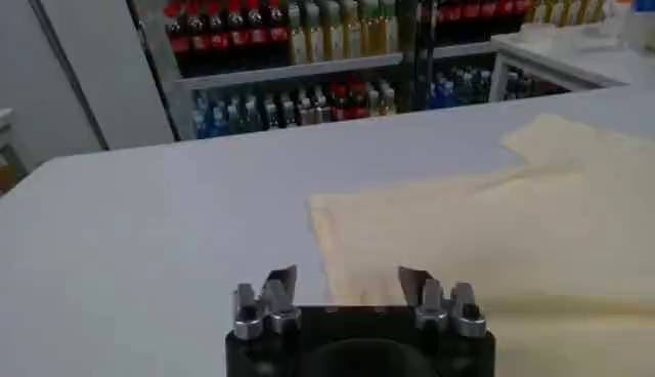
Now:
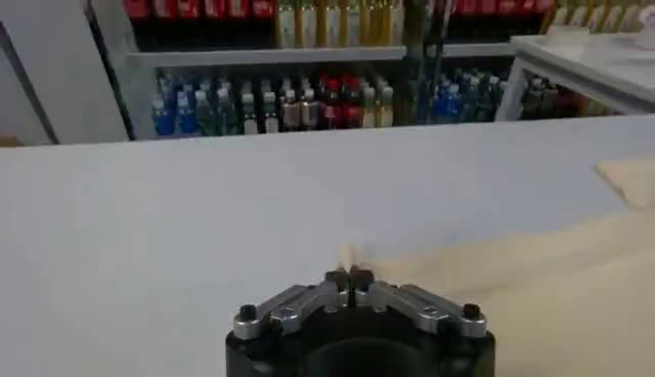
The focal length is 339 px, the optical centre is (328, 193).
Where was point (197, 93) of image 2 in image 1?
[229, 107]
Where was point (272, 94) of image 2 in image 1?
[291, 103]
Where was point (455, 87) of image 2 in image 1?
[451, 83]
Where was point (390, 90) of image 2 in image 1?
[392, 91]
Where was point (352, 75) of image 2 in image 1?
[358, 81]
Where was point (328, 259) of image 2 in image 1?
[325, 191]
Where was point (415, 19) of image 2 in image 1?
[407, 30]
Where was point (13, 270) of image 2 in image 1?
[154, 206]
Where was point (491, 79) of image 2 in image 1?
[483, 73]
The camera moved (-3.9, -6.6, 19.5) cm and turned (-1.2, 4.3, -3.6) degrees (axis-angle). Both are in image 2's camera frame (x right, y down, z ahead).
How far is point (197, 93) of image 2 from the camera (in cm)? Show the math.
Same point in image 1: (229, 107)
Lens distortion: small
Without the rotation = (229, 107) rotated by (1.2, -4.3, 3.6) degrees = (206, 90)
Parallax in x = 206 - 197 = 9 px, too small to triangulate
Estimated depth ~ 111.3 cm
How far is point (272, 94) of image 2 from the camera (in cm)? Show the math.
Same point in image 1: (291, 103)
Lens distortion: small
Without the rotation = (291, 103) rotated by (1.2, -4.3, 3.6) degrees = (271, 91)
Parallax in y = 91 - 94 = -3 px, too small to triangulate
Estimated depth ~ 117.5 cm
